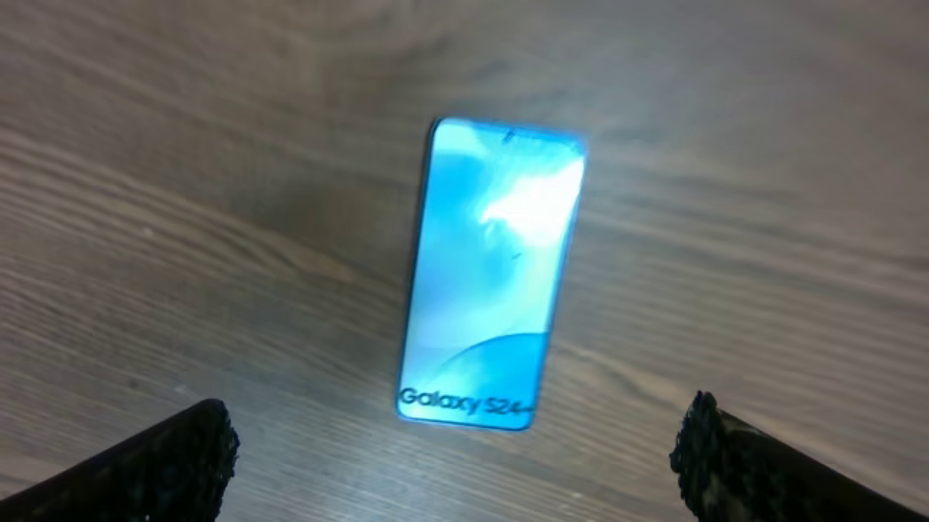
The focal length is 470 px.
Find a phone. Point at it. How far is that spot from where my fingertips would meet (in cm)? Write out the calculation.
Where the fingertips would meet: pixel (460, 429), depth ≈ 9.5 cm
Phone: pixel (504, 168), depth ≈ 23.1 cm
Ahead = object depth − fingertip depth = 23.1 − 9.5 = 13.6 cm
Right of the fingertips ≈ 2.0 cm
Down from the fingertips ≈ -8.0 cm
Distance = √(ahead² + right² + down²) = √(13.6² + 2.0² + (-8.0)²) = 15.9 cm
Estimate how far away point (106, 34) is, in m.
0.217
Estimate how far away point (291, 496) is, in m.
0.264
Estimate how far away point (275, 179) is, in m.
0.233
